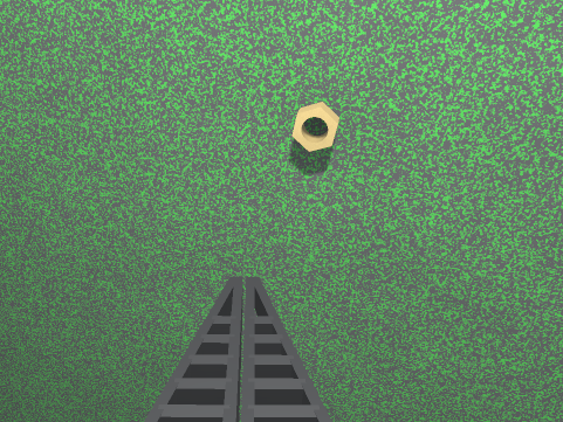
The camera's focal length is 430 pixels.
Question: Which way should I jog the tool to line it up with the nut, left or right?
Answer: right

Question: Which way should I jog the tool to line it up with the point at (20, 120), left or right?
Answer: left

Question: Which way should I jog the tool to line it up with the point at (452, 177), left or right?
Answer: right

